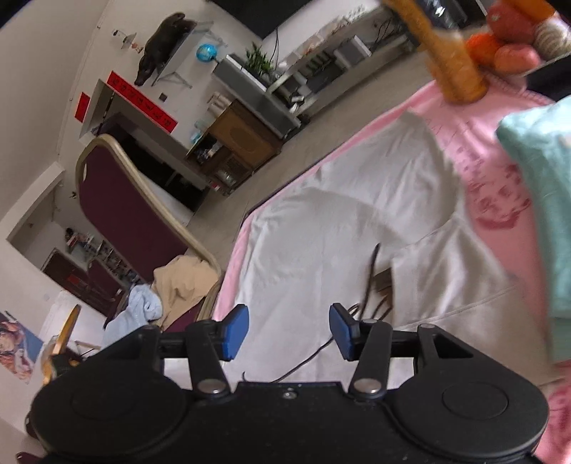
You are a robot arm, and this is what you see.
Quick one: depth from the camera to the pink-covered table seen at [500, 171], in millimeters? 215 millimeters
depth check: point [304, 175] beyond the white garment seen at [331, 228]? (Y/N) Y
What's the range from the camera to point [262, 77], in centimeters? 195.5 centimeters
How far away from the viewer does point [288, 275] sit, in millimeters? 396 millimeters
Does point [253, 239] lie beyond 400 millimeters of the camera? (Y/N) Y
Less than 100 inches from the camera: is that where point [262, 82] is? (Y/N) Y
